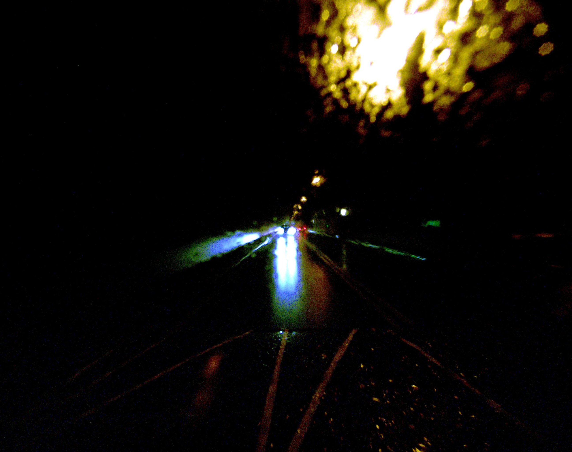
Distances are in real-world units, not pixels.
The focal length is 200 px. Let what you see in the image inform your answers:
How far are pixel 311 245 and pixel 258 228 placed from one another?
9391 millimetres

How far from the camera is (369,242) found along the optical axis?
1527 cm

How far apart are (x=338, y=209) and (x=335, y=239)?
271 inches

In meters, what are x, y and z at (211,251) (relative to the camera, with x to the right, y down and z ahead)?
(-3.28, 1.03, 8.72)

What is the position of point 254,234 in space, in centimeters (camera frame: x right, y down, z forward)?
(-328, 63, 2018)

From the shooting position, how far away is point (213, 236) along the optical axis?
30.7ft

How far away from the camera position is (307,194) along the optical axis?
22885 mm

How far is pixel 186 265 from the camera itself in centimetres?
655

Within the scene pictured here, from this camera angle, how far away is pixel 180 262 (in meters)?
6.29

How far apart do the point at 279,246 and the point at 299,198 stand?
11595 mm

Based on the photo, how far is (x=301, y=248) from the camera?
1404cm

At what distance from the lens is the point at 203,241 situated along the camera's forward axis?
817 cm

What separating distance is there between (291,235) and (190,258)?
71.3 feet

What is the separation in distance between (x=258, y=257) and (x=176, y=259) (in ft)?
15.9

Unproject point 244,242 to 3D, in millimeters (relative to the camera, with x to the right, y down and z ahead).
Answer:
(-3221, 1075, 15202)

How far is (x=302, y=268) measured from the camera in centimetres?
782

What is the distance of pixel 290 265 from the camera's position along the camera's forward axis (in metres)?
8.44

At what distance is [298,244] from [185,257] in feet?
36.8
